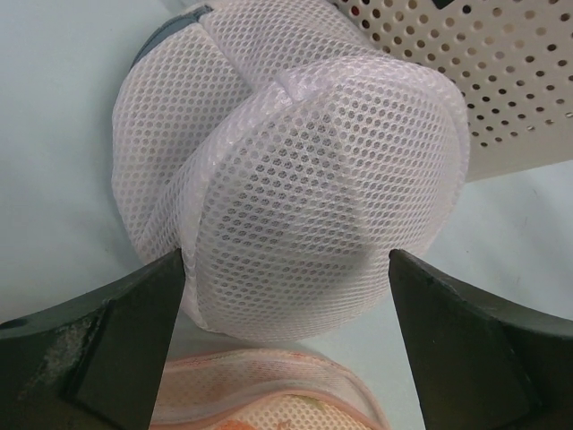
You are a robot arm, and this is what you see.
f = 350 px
How far must I push the gripper forward so the fingertips line up with the cream perforated basket at x=504, y=49? -> 10.0 centimetres.
Is the cream perforated basket at x=504, y=49 further left than the gripper is? (yes/no) -> No.
